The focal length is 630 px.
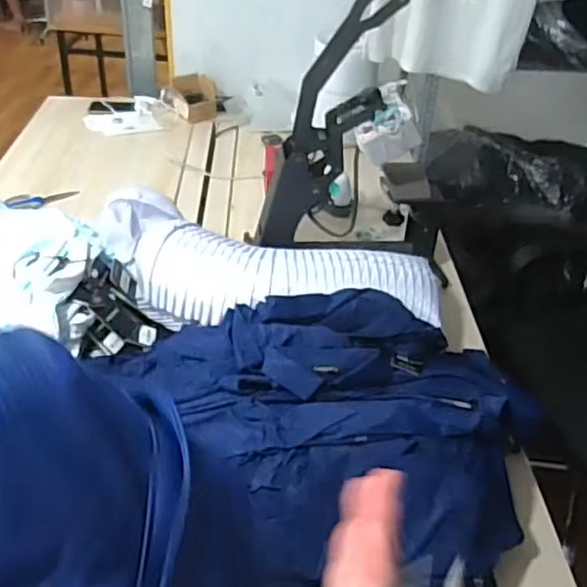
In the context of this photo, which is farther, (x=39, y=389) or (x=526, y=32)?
(x=526, y=32)

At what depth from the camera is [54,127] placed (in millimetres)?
1869

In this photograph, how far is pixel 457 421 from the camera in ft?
3.147

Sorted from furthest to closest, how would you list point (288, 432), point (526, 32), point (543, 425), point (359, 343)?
1. point (543, 425)
2. point (526, 32)
3. point (359, 343)
4. point (288, 432)

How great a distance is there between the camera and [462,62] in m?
1.609

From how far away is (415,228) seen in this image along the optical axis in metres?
1.392

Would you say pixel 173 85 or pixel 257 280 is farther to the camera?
pixel 173 85

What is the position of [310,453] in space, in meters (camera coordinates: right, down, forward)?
(0.021, 0.210, 0.892)

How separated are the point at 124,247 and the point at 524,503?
886 mm

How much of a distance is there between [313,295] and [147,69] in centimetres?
139.0

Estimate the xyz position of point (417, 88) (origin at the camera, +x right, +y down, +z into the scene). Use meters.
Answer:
(0.350, -0.581, 1.746)

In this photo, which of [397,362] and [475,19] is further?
[475,19]

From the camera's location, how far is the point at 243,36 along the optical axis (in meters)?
1.964

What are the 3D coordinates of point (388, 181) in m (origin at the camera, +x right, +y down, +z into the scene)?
(0.199, -0.239, 1.331)

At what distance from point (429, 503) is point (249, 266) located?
0.511m

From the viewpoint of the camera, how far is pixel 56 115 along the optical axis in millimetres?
1944

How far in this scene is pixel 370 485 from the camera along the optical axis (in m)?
0.384

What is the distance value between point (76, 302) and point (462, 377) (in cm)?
67.9

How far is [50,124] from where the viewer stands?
1.886 meters

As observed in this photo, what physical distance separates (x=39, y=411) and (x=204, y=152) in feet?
5.669

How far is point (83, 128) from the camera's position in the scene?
186.1cm

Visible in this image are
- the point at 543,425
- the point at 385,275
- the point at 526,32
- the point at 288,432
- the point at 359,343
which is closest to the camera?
the point at 288,432

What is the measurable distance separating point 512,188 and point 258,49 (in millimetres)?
928
